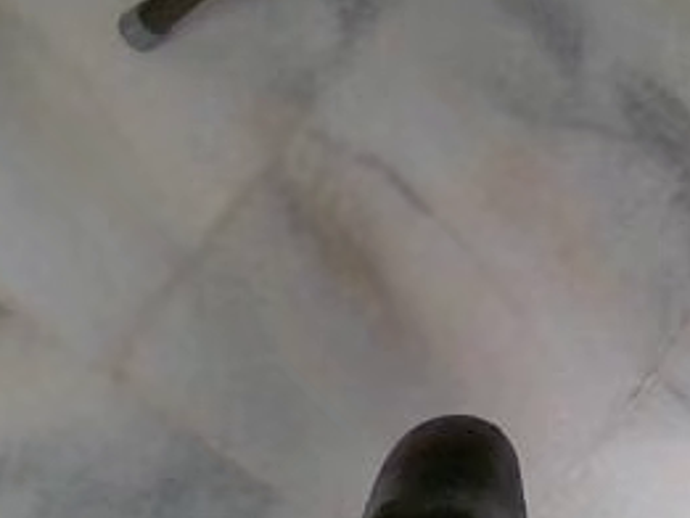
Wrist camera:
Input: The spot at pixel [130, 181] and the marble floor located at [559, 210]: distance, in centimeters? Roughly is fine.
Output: About 27cm.
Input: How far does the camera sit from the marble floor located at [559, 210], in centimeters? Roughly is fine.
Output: About 68cm.
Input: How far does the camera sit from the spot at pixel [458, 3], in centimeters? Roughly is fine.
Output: About 72cm.
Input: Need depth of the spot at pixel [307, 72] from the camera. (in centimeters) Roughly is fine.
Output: About 73cm.
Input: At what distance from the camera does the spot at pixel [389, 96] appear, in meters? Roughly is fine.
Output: About 0.71m.
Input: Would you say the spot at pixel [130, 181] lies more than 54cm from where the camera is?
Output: Yes.
